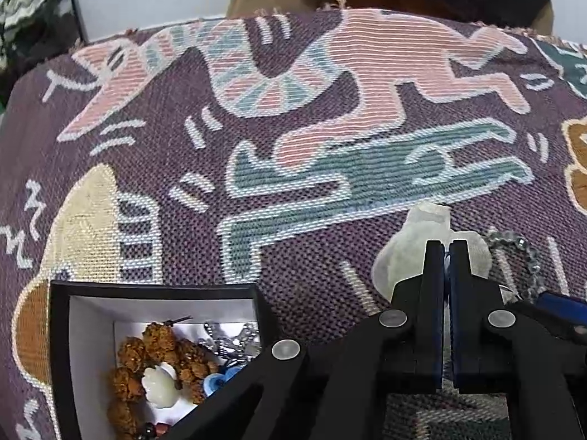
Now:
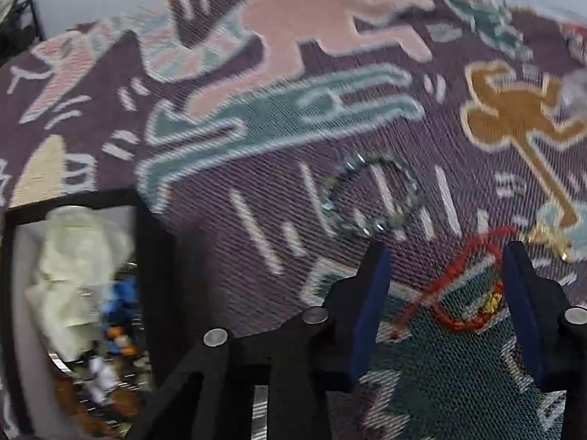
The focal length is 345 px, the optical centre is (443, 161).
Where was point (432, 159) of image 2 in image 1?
[544, 229]
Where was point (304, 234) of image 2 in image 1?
hidden
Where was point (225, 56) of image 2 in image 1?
[313, 92]
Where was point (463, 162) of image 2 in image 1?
[571, 230]
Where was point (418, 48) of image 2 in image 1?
[516, 99]
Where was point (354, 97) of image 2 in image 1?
[463, 155]
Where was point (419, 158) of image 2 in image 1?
[532, 227]
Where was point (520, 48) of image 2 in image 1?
out of view
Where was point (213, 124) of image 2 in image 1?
[310, 177]
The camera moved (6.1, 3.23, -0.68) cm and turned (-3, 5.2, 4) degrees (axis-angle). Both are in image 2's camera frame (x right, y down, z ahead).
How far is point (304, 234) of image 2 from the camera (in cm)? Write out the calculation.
Match in image 1: hidden, so can't triangulate
Depth by eye ≈ 18.2 cm
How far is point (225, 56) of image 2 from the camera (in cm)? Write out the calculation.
Match in image 1: (313, 92)
Lens distortion: too large to triangulate
Depth by eye ≈ 23.9 cm
